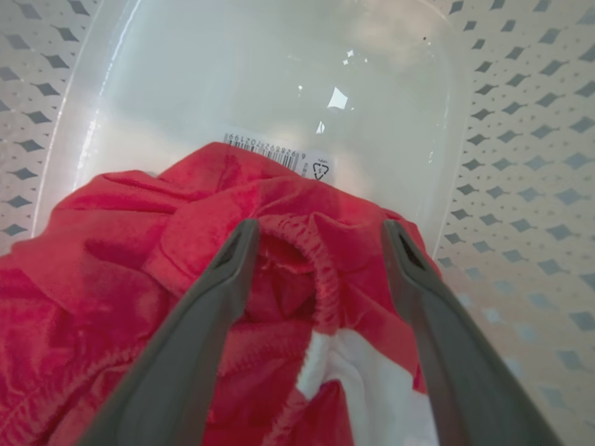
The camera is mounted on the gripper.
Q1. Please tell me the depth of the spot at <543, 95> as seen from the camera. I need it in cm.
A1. Approximately 12.1 cm.

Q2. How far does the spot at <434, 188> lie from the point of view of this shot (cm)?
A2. 17.3 cm from the camera.

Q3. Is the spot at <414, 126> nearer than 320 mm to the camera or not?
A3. yes

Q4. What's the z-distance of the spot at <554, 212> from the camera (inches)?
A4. About 4.6 in.

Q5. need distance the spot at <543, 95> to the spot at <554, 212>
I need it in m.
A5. About 0.051 m, straight-line.

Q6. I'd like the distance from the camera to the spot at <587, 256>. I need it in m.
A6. 0.104 m.

